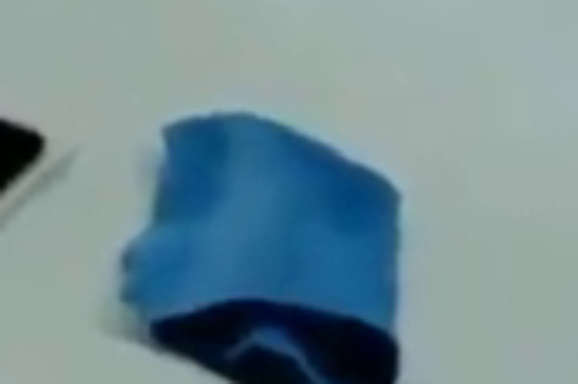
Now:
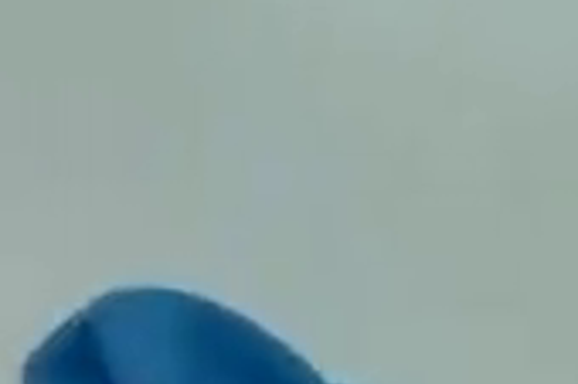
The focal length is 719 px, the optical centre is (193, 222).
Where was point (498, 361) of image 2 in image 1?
[435, 188]
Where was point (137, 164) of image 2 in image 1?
[241, 91]
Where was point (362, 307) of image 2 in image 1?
[362, 158]
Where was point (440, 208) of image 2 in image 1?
[406, 128]
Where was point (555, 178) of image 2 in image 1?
[475, 125]
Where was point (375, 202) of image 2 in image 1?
[371, 121]
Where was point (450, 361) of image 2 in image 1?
[409, 184]
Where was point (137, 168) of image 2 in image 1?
[241, 93]
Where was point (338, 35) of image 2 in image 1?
[354, 52]
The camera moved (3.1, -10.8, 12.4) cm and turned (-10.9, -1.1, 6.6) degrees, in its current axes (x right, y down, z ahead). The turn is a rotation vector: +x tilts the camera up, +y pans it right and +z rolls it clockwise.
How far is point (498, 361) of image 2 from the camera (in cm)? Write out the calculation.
Same point in image 1: (435, 188)
Lens distortion: too large to triangulate
Depth: about 14.5 cm
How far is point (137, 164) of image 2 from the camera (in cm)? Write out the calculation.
Same point in image 1: (241, 91)
Lens distortion: small
Corrected for the turn = (241, 91) rotated by (10.9, 1.1, -6.6) degrees = (234, -63)
Disparity in y = -63 - 164 = -227 px
Pixels from centre = -63 - 222 = -285 px
Depth = (focal length * move down - pixels from centre * move ahead) / disparity = (719 * (-10.8) - (-285) * 12.4) / (-227) = (-7765.2 - (-3534)) / (-227) = -4231.2 / (-227) = 18.6 cm
